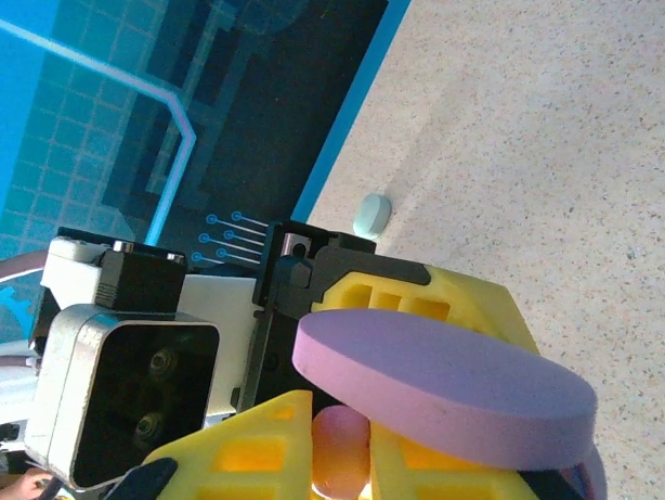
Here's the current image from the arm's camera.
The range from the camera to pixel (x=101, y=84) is 57.3 cm.
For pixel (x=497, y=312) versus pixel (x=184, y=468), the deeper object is pixel (x=497, y=312).
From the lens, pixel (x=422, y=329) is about 8.9 cm away.
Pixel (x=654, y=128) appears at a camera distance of 33.2 cm.
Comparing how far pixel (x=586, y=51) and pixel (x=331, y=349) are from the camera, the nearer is pixel (x=331, y=349).
